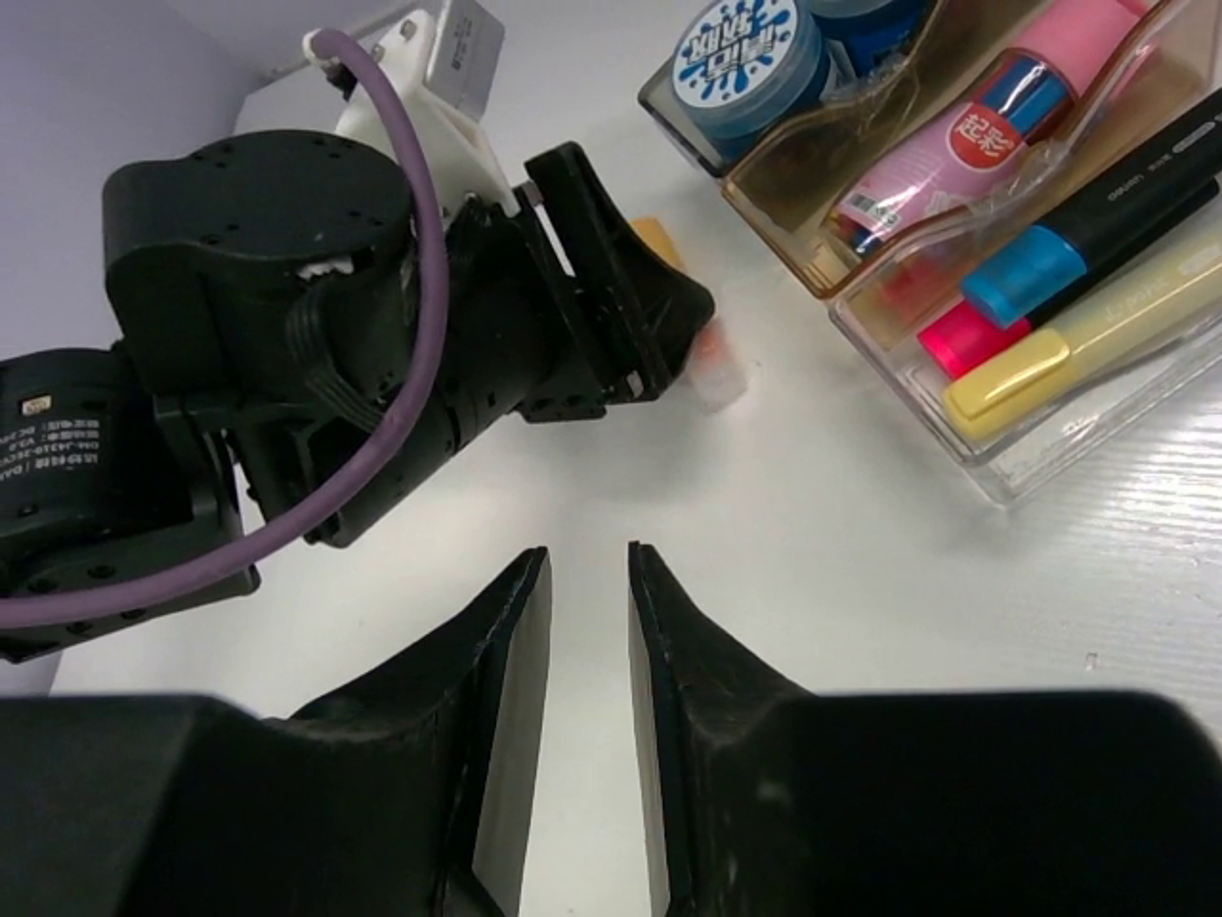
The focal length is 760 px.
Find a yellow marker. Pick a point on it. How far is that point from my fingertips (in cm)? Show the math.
Where the fingertips would meet: pixel (588, 561), depth ~ 14.9 cm
Yellow marker: pixel (1173, 285), depth ~ 24.8 cm
Ahead = object depth - fingertip depth = 24.8 - 14.9 = 9.9 cm
Right of the fingertips ~ 19.1 cm
Down from the fingertips ~ -7.8 cm
Total distance = sqrt(ahead**2 + right**2 + down**2) = sqrt(9.9**2 + 19.1**2 + (-7.8)**2) = 22.9 cm
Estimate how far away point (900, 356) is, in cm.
30.8
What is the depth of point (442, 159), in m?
0.244
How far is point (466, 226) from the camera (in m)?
0.255
